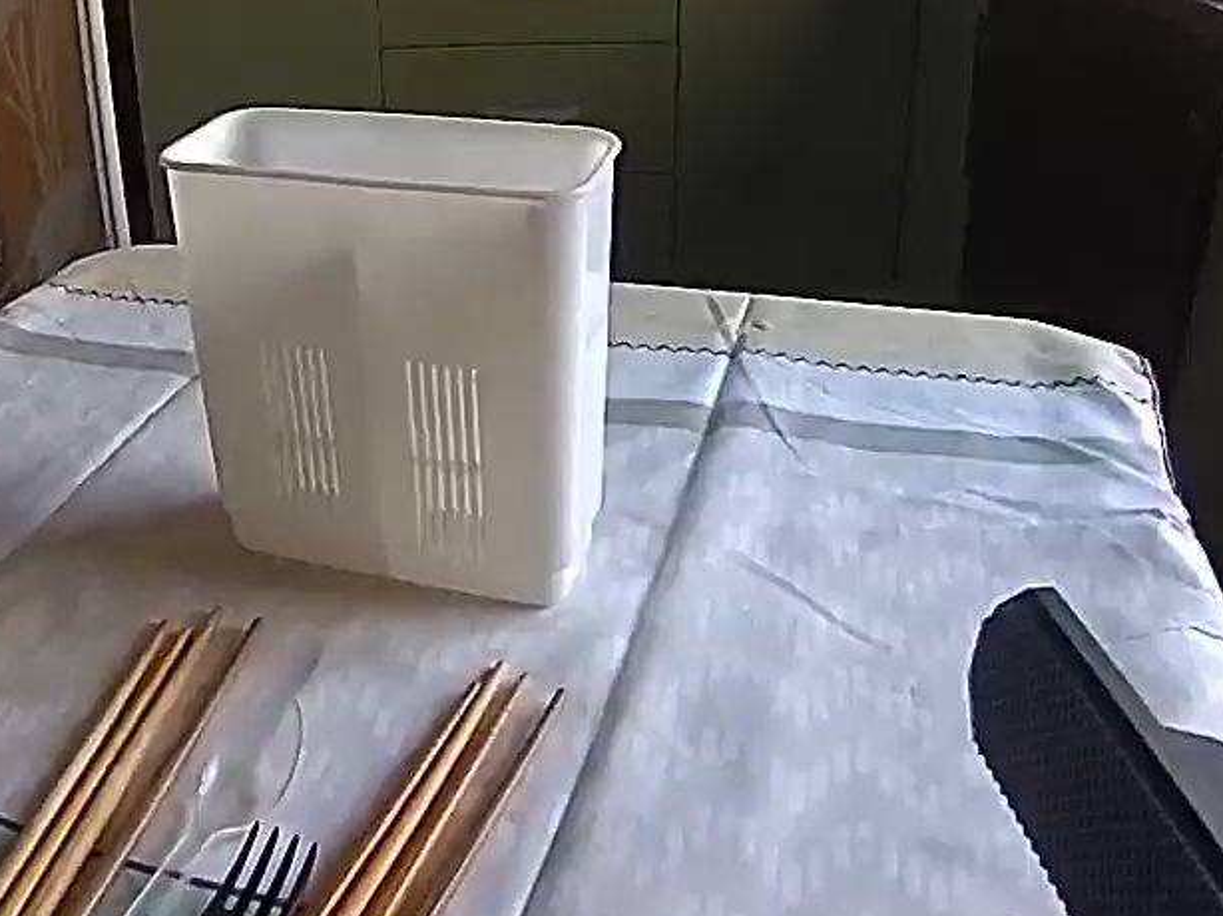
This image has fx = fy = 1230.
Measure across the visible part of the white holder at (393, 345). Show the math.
True size ≈ 16.7 cm
Edges: (368, 576), (391, 114)
Apparent size = √((391 - 368)² + (576 - 114)²) = 463 px
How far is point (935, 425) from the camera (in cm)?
52.0
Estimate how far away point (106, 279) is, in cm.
69.9
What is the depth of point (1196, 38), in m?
1.052
